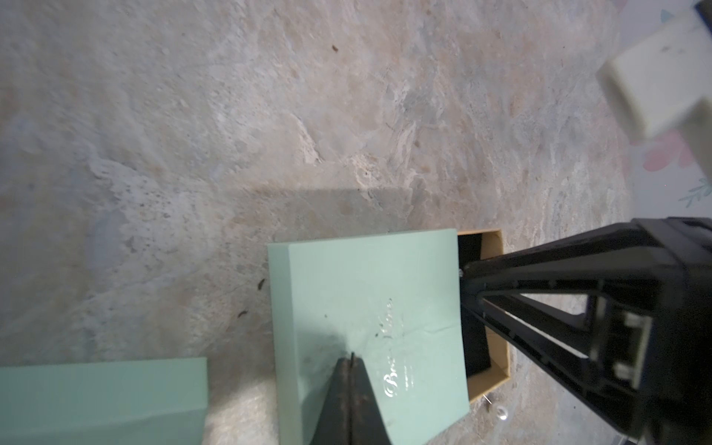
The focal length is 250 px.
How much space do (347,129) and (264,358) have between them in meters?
0.12

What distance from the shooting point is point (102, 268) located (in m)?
0.09

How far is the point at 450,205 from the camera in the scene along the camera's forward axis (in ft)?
0.61

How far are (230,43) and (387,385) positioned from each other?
15.9 cm

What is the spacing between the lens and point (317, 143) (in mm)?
134

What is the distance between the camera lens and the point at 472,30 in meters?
0.21

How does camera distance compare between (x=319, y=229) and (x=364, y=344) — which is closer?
(x=364, y=344)

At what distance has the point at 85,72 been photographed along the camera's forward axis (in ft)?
0.29

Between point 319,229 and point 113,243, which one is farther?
point 319,229

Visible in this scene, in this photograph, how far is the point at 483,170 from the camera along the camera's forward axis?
0.693 feet

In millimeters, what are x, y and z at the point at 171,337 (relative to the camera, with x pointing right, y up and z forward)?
(-71, -41, 98)

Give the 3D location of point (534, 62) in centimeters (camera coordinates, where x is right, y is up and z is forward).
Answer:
(19.7, 16.4, 26.7)

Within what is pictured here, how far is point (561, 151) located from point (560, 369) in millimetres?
277

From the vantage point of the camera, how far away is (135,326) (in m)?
0.09

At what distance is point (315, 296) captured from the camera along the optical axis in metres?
0.09

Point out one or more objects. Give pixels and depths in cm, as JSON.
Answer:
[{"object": "box", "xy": [366, 308], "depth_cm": 10.3}]

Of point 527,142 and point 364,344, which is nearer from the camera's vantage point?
point 364,344

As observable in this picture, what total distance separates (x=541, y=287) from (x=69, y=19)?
210mm
